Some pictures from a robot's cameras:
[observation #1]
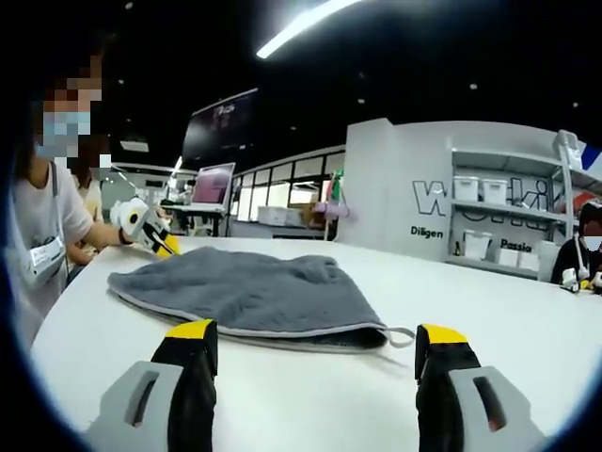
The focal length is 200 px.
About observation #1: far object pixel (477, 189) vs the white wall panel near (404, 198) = white wall panel near (404, 198)
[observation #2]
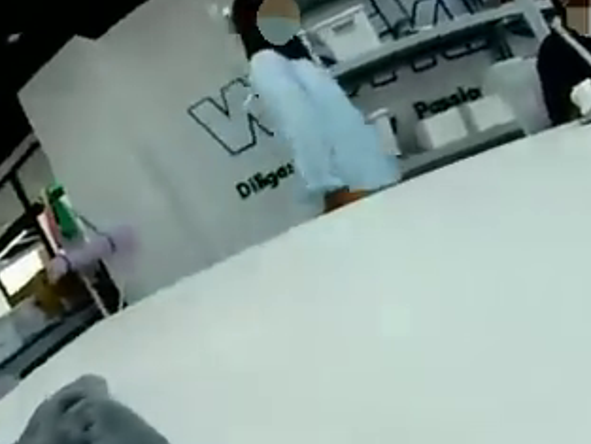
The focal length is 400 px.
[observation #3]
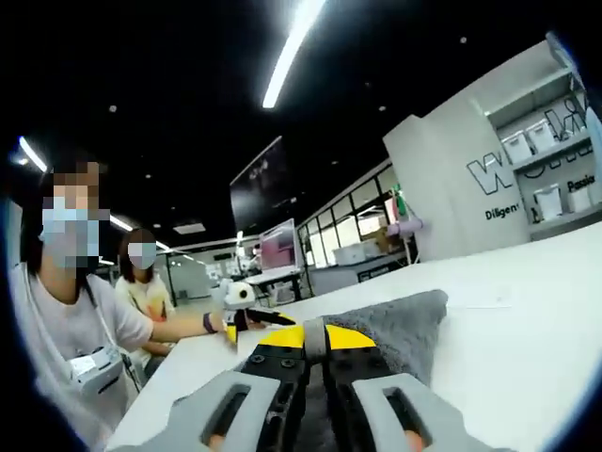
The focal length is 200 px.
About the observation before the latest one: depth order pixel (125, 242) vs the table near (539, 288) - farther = pixel (125, 242)
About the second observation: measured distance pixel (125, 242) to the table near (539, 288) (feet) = 9.2
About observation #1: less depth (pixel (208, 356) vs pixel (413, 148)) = pixel (208, 356)
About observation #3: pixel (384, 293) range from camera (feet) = 2.0
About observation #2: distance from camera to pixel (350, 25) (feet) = 6.0
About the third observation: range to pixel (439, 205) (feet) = 7.4
